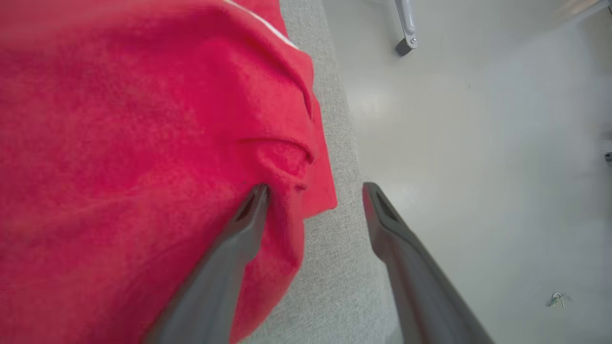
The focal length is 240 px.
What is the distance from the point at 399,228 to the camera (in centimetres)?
7.8

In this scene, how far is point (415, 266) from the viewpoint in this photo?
0.218ft

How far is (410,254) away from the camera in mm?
69

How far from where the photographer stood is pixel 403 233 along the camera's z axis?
76 millimetres

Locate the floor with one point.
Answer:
(478, 144)

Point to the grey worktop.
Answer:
[334, 276]

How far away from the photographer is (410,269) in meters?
0.066

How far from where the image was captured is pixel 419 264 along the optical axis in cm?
6.7

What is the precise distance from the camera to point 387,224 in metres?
0.080

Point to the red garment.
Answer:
(143, 144)
